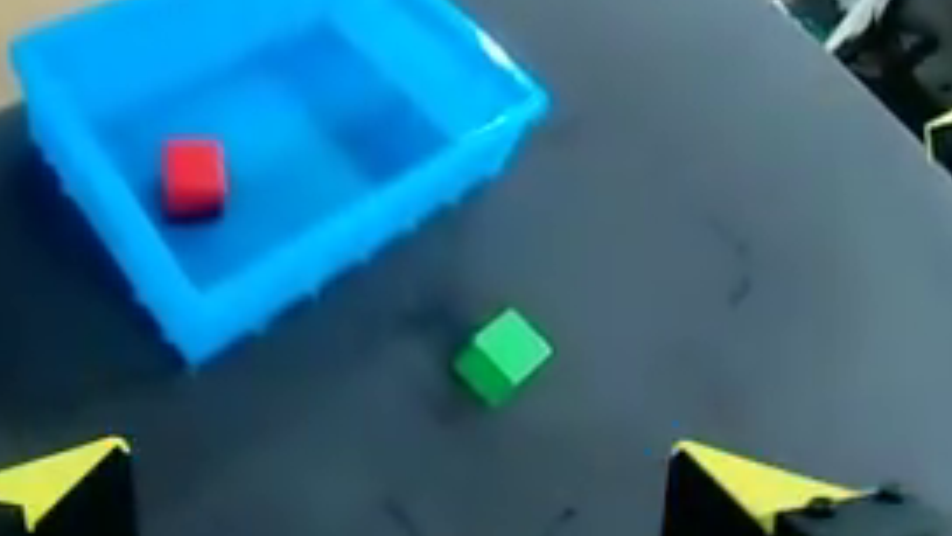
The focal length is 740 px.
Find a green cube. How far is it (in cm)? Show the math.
Location: (509, 352)
Opposite edges: (471, 387), (533, 326)
Apparent span = √((533 − 471)² + (387 − 326)²) = 87 px
Physical span ≈ 4.2 cm
Distance = focal length × physical span / apparent span = 740 × 4.2 / 87 = 35.7 cm
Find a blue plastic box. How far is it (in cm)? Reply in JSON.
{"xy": [358, 99], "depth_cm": 44.2}
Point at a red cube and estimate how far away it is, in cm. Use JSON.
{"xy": [190, 159], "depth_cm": 34.3}
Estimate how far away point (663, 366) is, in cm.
38.9
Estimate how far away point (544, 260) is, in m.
0.411
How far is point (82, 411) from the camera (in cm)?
28.8
